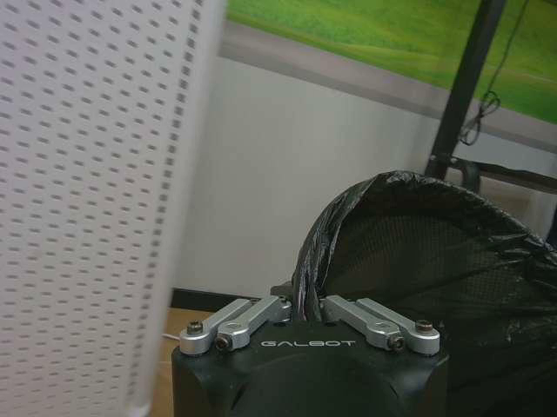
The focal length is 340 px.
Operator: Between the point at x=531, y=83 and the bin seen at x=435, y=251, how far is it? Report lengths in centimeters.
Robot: around 107 cm
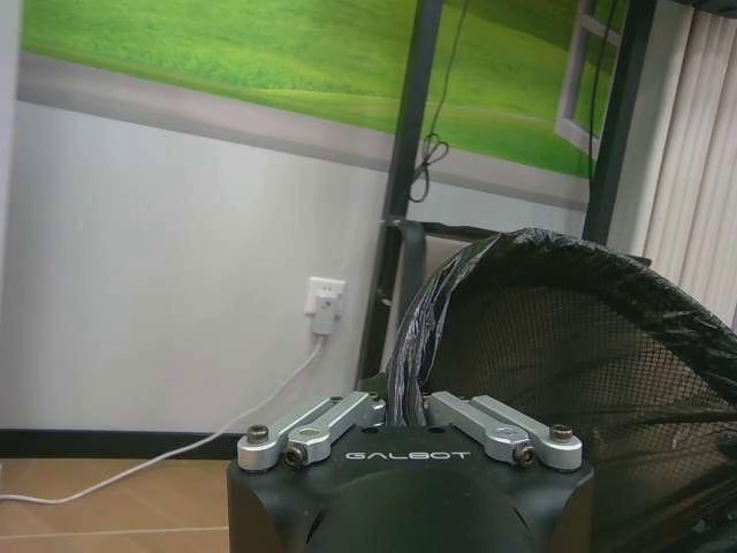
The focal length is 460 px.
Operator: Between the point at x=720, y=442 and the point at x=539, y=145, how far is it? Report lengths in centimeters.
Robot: around 101 cm
